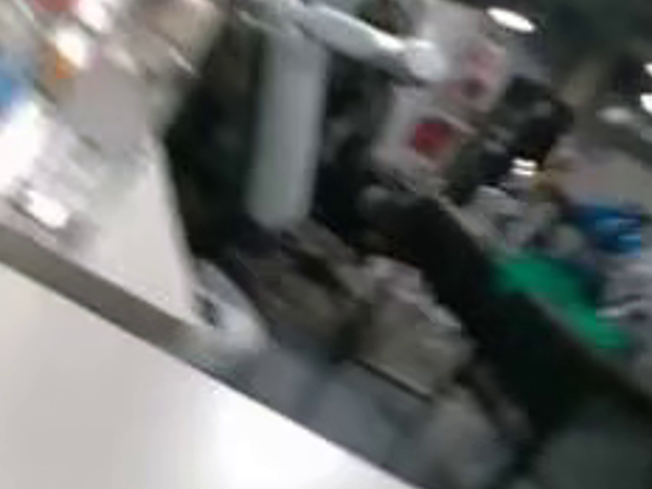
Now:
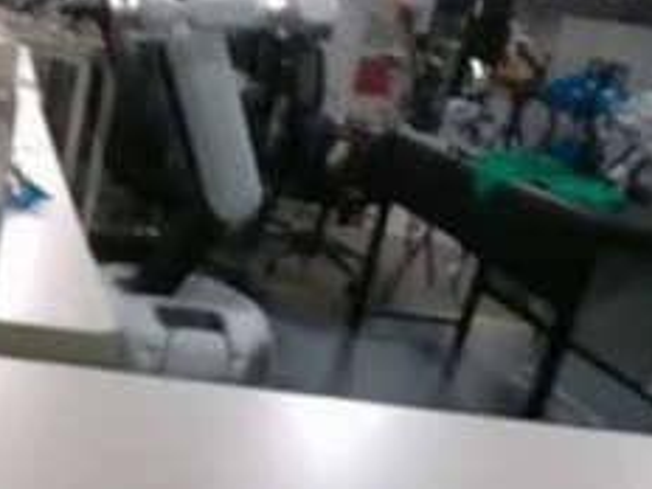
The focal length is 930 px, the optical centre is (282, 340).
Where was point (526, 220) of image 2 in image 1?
[532, 333]
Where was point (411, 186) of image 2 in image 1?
[437, 258]
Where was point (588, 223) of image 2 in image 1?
[591, 358]
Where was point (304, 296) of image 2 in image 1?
[296, 319]
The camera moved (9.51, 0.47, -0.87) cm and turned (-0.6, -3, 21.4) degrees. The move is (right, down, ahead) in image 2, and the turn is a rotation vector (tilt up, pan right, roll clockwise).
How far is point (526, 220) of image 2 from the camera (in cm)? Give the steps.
Same point in image 1: (532, 333)
Lens distortion: small
Corrected for the turn = (532, 333) rotated by (0.6, 3, -21.4) degrees = (562, 222)
Shift in x = 562 − 526 = 36 px
Pixels from centre = 562 − 282 = 280 px
Depth = (focal length × move right − pixels from centre × move ahead) ÷ shift = (930 × 9.51 − 280 × (-0.87)) ÷ 36 = (8844.3 − (-243.6)) ÷ 36 = 9087.9 ÷ 36 = 252.4 cm
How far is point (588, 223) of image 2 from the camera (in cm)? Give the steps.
Same point in image 1: (591, 358)
Lens distortion: small
Corrected for the turn = (591, 358) rotated by (0.6, 3, -21.4) degrees = (628, 223)
Shift in x = 628 − 588 = 40 px
Pixels from centre = 628 − 282 = 346 px
Depth = (focal length × move right − pixels from centre × move ahead) ÷ shift = (930 × 9.51 − 346 × (-0.87)) ÷ 40 = (8844.3 − (-301.02)) ÷ 40 = 9145.32 ÷ 40 = 228.6 cm
